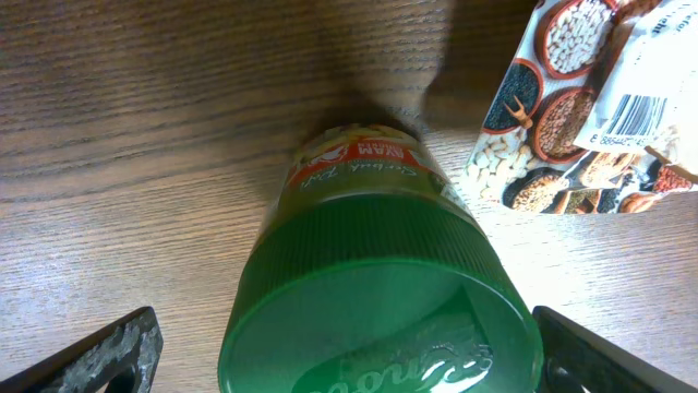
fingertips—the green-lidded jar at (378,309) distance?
I estimate 0.036 m.

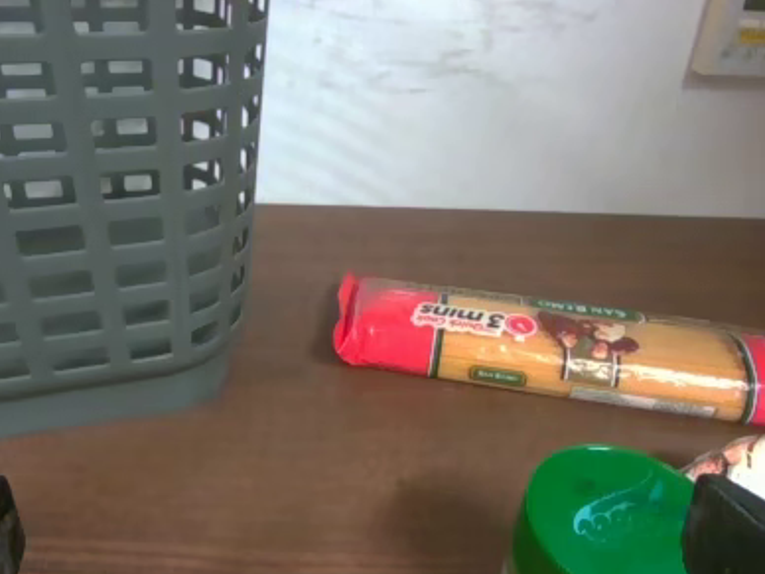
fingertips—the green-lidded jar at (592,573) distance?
I estimate 0.126 m.

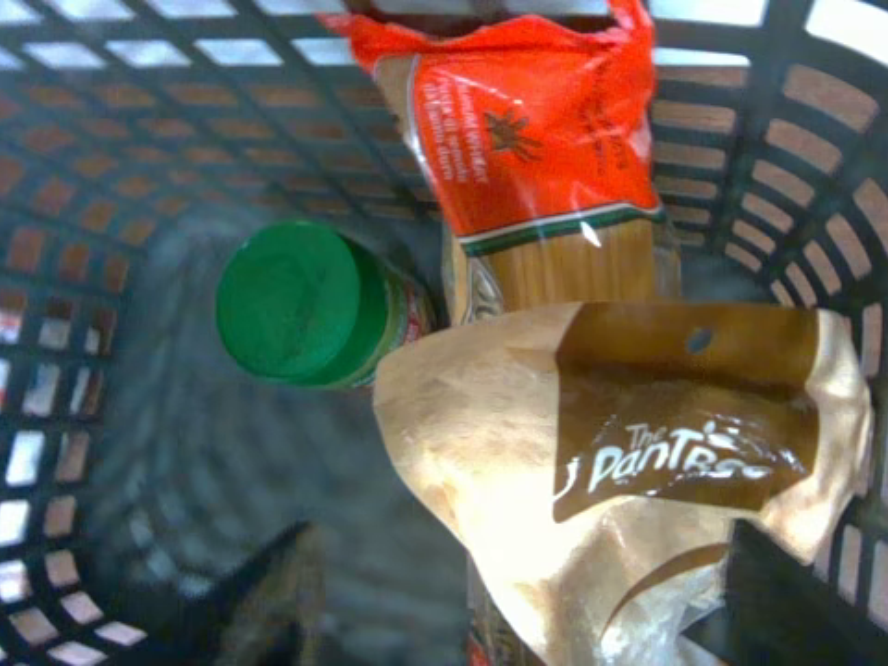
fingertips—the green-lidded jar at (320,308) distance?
I estimate 0.160 m.

